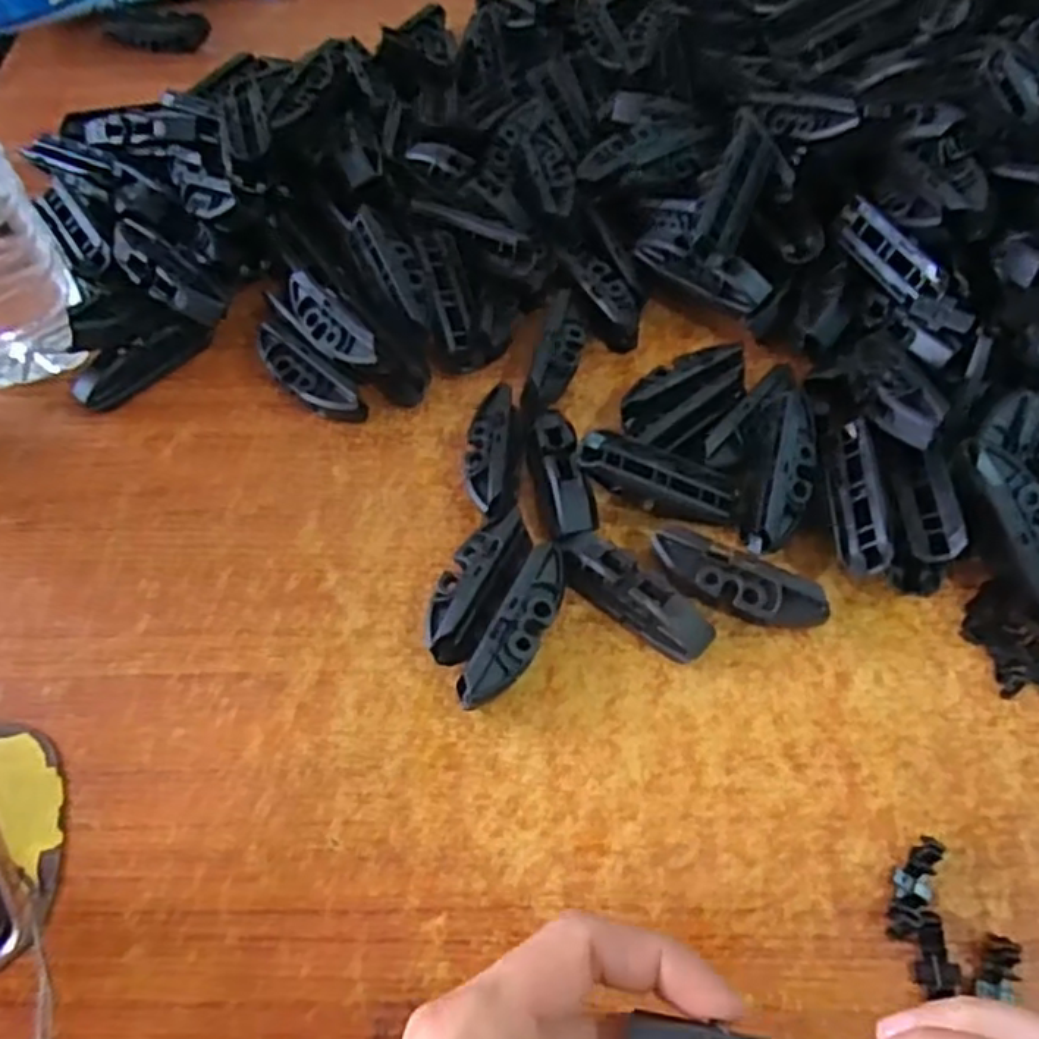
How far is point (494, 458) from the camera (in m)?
0.378
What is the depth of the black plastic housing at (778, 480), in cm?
36.7
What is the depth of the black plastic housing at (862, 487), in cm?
35.5
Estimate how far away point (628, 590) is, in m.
0.339
